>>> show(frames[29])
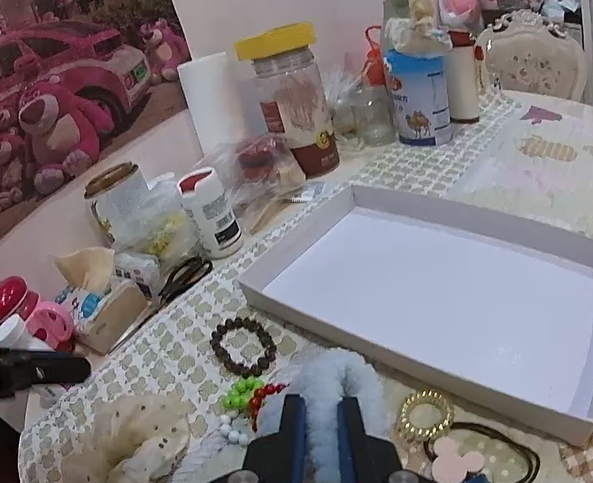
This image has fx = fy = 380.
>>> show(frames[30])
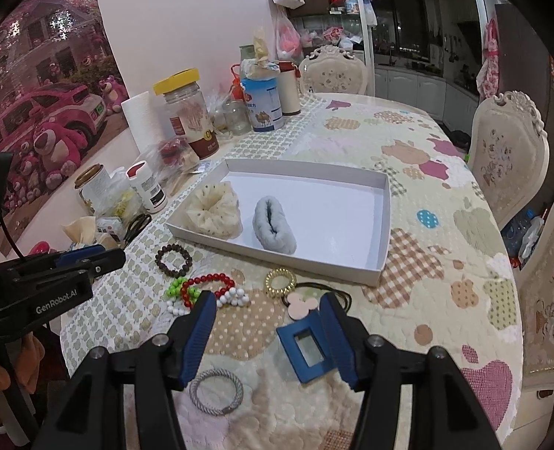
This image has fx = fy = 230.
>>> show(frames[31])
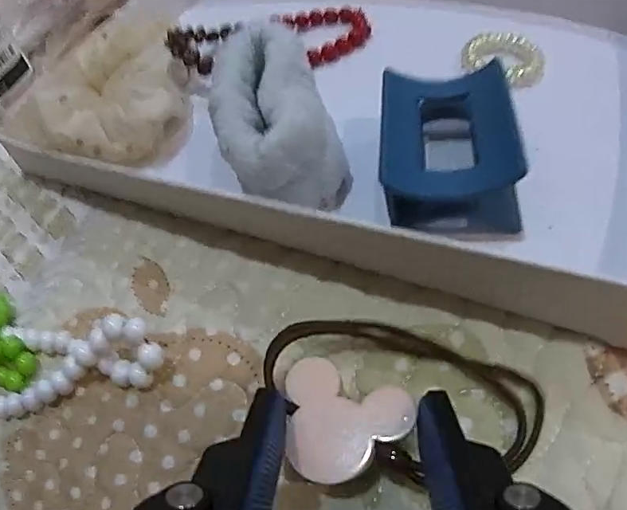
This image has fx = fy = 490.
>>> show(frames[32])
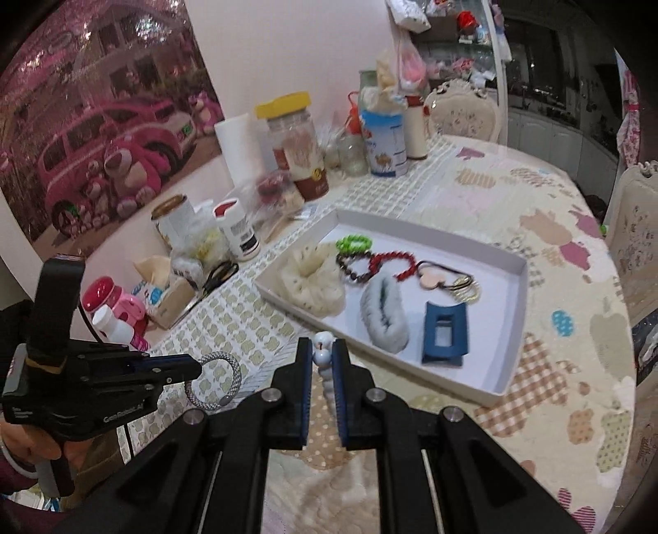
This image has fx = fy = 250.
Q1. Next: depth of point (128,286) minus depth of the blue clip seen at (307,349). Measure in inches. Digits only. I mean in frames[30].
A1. 3.6

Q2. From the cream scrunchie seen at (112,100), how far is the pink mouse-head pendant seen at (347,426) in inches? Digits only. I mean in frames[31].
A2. 7.3

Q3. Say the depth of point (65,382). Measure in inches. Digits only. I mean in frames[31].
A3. 6.4

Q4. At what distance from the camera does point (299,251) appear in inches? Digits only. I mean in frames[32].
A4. 14.1

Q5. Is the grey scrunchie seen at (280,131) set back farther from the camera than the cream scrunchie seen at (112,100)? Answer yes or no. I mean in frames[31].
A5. No.

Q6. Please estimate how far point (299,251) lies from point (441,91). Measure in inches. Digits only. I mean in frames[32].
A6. 55.3

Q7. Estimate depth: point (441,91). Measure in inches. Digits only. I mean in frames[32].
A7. 39.0

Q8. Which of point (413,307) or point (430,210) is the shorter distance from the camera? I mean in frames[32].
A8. point (413,307)

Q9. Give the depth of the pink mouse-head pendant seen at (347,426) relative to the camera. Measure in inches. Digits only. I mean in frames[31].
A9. 5.1

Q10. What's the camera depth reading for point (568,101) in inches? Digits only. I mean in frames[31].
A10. 7.6

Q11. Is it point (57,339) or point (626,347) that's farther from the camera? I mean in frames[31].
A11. point (57,339)

